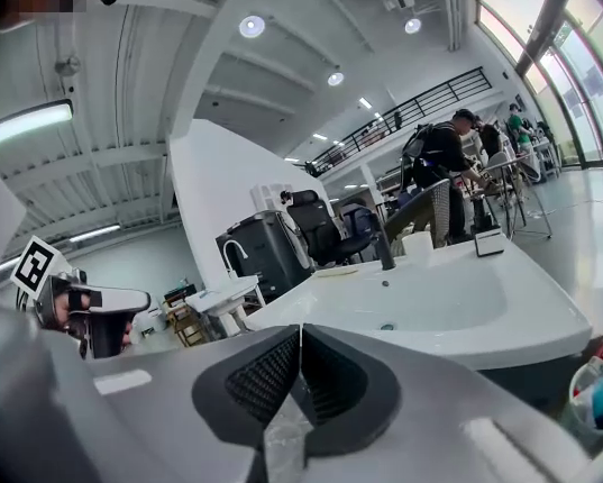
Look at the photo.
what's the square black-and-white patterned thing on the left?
It's a fiducial marker tag.
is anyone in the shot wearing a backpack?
Yes, one person is.
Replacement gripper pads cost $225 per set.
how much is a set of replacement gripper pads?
A set costs $225.
Could you check which is nearer to the camera, the spot at 429,165 or the spot at 229,201? Use a full sentence.
When the spot at 429,165 and the spot at 229,201 are compared by distance to the camera, the closer is the spot at 429,165.
How far off is the basin at 456,293 from whoever took this picture (meters)? Use a full sentence.
The camera depth at the basin at 456,293 is 0.24 m.
need distance the basin at 456,293 to the spot at 354,211
Measure in meters. Use a full sentence.
The distance of the basin at 456,293 from the spot at 354,211 is about 1.55 m.
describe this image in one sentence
A wrist or gripper camera looks past dark gripper jaws at a white sink in a big open workspace, with an office chair and people in the background.
